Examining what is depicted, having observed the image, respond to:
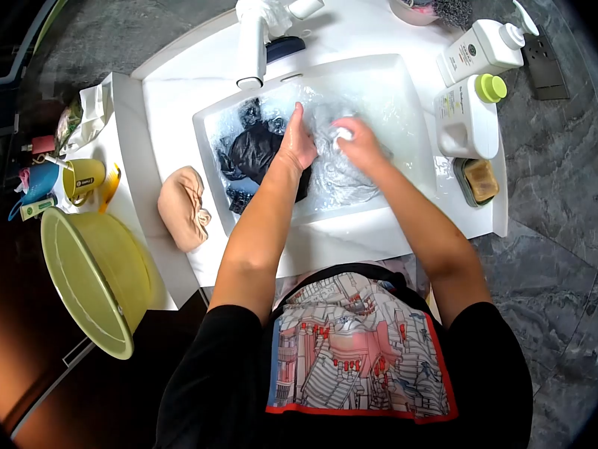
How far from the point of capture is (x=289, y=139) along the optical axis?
417 mm

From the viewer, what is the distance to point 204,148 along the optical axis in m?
0.51

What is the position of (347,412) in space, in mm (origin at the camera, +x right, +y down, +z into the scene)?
(45, 168, 151)

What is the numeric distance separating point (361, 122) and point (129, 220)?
1.810ft

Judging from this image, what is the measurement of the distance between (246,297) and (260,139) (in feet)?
1.15

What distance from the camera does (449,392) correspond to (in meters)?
0.13

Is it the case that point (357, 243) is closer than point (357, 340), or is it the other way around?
point (357, 340)

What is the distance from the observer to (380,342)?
21.2cm

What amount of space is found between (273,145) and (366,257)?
0.33m

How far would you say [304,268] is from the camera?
52.4 cm

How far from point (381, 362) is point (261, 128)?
49.3 centimetres

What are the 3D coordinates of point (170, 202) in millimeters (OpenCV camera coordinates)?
(-297, -52, 475)

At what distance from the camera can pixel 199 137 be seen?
49.4cm

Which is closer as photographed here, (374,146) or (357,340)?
(357,340)

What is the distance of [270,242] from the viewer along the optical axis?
1.138ft

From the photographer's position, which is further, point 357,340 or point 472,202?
point 472,202

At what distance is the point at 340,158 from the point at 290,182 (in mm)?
134

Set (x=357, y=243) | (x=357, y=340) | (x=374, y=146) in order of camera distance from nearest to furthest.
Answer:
(x=357, y=340), (x=374, y=146), (x=357, y=243)

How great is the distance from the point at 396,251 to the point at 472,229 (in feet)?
0.65

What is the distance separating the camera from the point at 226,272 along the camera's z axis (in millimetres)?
315

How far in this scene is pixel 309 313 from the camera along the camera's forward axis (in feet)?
0.90

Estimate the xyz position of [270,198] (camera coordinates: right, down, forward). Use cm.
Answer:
(-4.6, -4.3, 37.4)

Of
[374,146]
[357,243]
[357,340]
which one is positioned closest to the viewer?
[357,340]
